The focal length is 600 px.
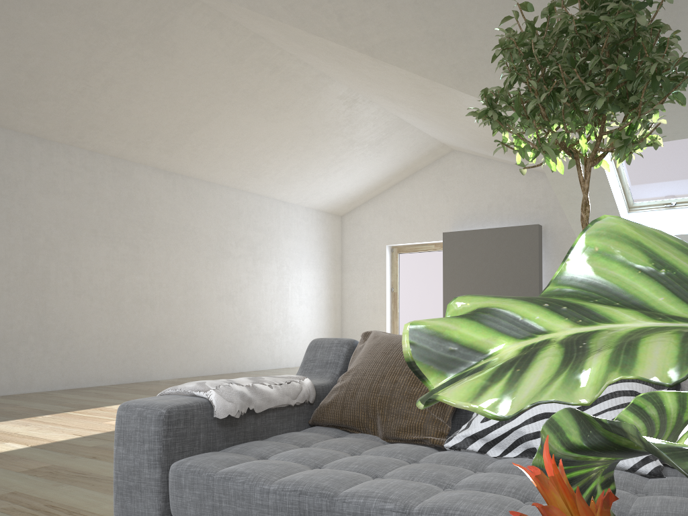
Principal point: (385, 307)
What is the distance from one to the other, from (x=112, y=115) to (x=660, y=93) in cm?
617

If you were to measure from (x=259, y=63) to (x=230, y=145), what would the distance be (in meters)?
1.58

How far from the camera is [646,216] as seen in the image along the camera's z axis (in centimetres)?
740

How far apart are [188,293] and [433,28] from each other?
4954 mm

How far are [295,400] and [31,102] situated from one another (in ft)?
18.8

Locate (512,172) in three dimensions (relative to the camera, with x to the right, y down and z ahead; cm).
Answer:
(205, -218, 960)

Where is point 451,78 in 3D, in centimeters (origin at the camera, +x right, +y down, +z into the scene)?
(61, -211, 549)

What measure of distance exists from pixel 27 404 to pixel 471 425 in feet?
17.4

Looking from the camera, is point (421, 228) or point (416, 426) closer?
point (416, 426)

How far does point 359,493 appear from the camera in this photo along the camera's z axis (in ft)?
3.92

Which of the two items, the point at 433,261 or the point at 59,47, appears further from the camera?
the point at 433,261

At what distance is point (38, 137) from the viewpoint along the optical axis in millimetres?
6489

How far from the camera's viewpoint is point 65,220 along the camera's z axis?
673 cm

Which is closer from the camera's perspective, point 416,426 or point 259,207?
point 416,426

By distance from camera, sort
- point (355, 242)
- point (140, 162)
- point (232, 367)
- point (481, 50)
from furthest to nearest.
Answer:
point (355, 242) → point (232, 367) → point (140, 162) → point (481, 50)

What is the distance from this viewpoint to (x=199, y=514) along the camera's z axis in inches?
55.7

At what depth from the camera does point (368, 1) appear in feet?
15.9

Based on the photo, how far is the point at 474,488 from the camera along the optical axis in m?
1.24

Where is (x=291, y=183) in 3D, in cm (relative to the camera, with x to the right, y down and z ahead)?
(-147, -196, 940)

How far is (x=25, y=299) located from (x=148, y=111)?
2.44 meters

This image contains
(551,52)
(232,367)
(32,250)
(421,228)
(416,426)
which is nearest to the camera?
(416,426)

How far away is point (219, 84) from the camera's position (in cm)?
662

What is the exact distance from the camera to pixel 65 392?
640 cm
